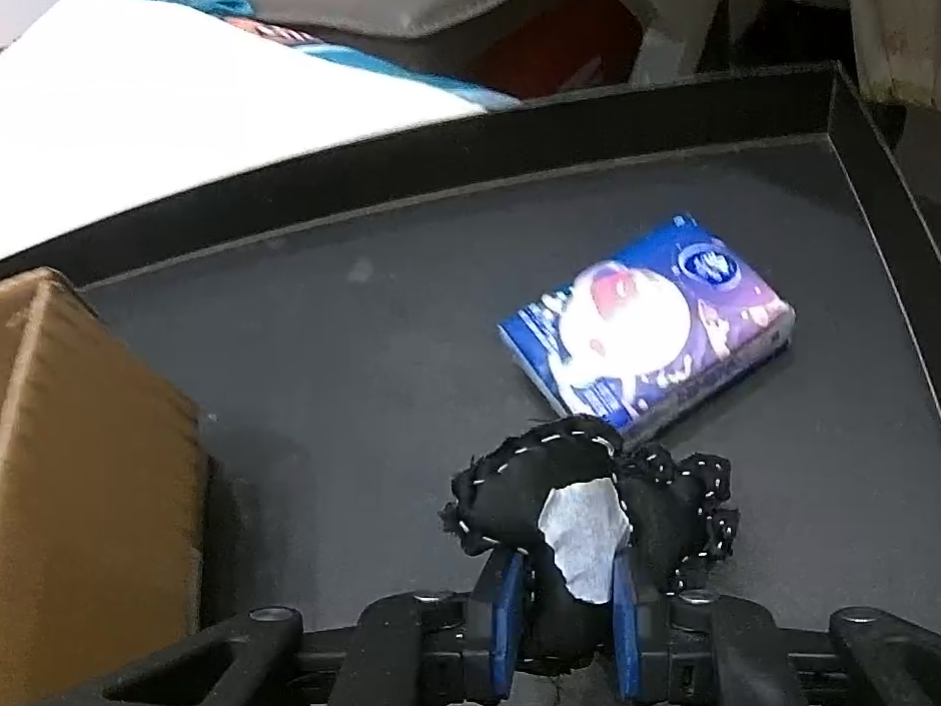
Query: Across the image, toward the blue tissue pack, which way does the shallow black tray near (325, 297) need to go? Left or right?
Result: Right.
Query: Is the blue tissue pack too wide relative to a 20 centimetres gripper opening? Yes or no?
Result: No.
